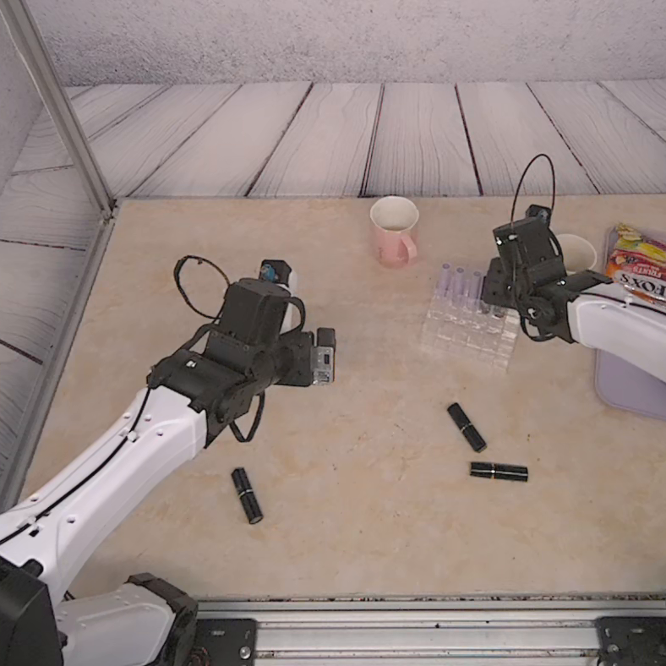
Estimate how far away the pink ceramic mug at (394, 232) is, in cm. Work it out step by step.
Real size ≈ 12.8 cm
Opposite edges: (394, 194), (394, 270)
Apparent size = 270 - 194 = 76 px
Focal length ≈ 640 px
Distance from the camera = focal length * real size / apparent size = 640 * 12.8 / 76 = 107.8 cm
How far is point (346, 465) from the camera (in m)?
0.903
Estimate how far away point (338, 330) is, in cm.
105.1
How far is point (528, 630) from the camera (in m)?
0.770
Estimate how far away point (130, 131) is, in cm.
114.9
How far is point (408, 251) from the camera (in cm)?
103.4
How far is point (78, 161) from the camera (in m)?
1.165
